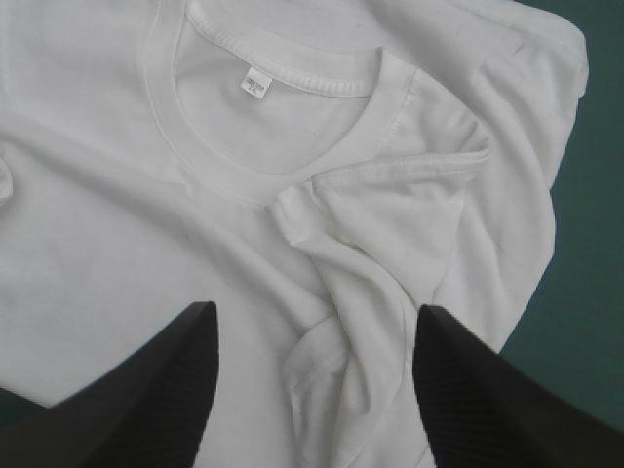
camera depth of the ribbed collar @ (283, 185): 31.2 cm
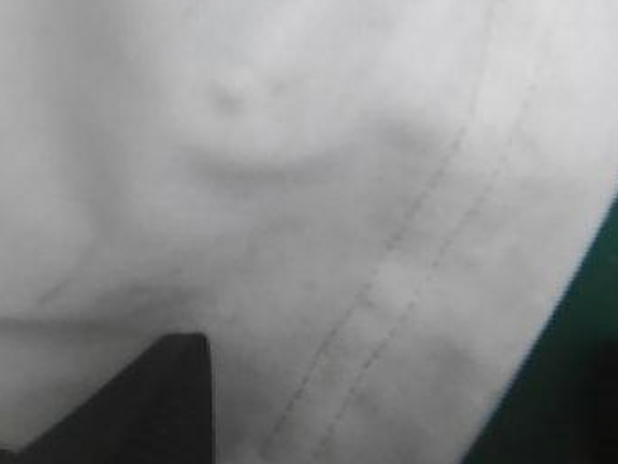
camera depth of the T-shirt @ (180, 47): 10.0 cm
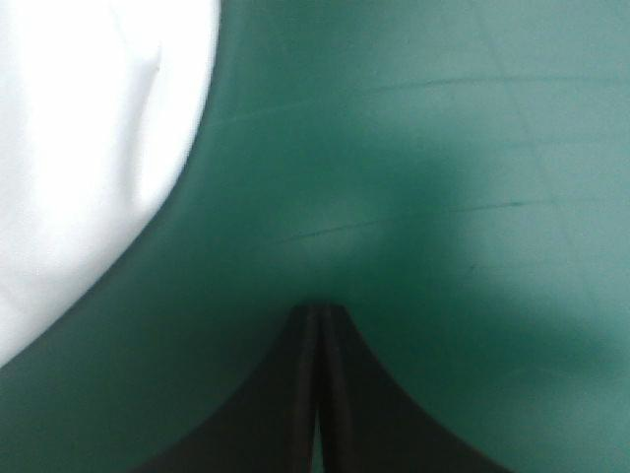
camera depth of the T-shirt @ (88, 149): 11.8 cm
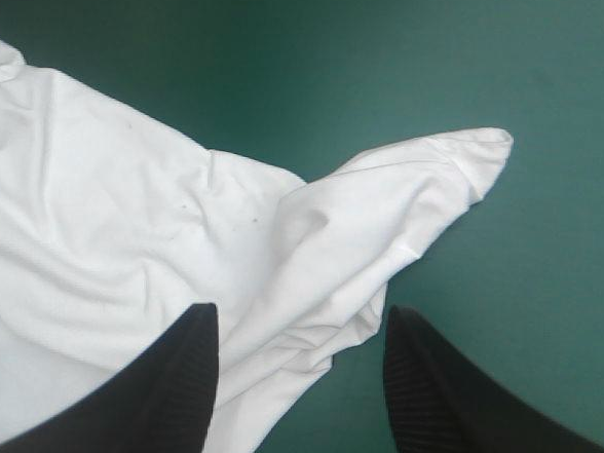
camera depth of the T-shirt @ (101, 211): 38.2 cm
